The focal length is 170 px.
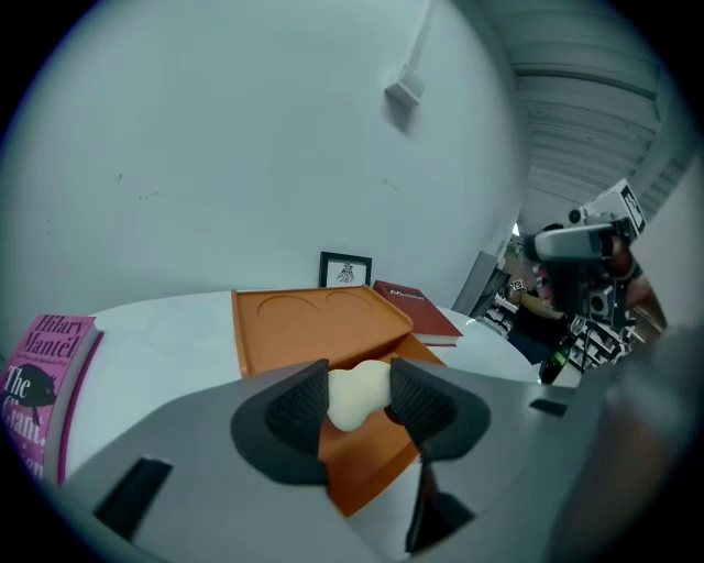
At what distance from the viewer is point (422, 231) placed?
55.0 centimetres

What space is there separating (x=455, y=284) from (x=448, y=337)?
761 millimetres

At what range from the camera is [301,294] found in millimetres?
258

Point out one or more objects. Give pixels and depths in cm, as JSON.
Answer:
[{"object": "sponge", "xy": [355, 394], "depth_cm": 9.2}]

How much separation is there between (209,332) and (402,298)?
0.44m

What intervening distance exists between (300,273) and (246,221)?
165 millimetres

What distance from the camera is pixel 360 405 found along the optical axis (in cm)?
9.1

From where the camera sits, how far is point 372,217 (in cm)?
41.8

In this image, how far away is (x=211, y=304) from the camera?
259 mm

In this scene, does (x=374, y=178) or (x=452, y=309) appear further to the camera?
(x=452, y=309)

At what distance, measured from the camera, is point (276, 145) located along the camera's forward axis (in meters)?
0.24

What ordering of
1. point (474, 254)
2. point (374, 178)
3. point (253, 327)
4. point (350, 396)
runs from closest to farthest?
1. point (350, 396)
2. point (253, 327)
3. point (374, 178)
4. point (474, 254)

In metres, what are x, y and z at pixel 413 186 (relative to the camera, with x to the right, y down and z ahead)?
(0.176, -0.281, 0.438)

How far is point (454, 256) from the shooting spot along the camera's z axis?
781 mm

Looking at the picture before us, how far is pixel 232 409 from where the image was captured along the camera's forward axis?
38 millimetres

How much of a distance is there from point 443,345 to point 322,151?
1.654 ft

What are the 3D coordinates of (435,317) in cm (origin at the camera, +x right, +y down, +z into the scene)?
(21.4, 9.6, 40.6)
